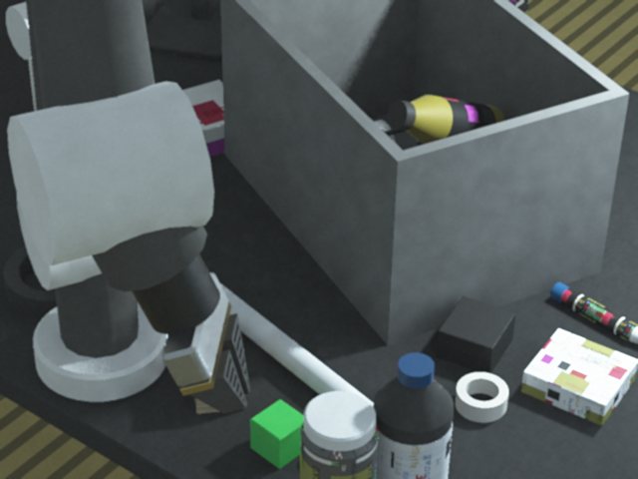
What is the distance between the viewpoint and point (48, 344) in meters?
1.439

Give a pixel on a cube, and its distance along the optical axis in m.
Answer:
[277,433], 1.343 m

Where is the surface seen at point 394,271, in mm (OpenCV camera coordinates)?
(72, 31, 1443)

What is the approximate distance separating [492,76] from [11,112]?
1.938ft

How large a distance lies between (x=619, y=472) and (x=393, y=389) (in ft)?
0.807

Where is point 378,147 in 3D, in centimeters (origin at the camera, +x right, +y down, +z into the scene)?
(5.5, -8.5, 139.3)

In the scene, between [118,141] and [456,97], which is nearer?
[118,141]

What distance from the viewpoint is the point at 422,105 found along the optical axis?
1.573 metres

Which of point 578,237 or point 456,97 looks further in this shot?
point 456,97

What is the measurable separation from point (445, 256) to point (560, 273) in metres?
0.164

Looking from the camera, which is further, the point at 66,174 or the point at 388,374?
the point at 388,374

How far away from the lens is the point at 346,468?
4.089 ft

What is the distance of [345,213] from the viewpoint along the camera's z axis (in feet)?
4.925

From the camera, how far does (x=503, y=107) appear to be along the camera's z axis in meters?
1.655

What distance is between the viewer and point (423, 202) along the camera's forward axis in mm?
1410

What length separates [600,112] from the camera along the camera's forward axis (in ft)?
4.788

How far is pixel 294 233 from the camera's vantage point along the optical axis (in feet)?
5.370

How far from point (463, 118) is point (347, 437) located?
18.94 inches
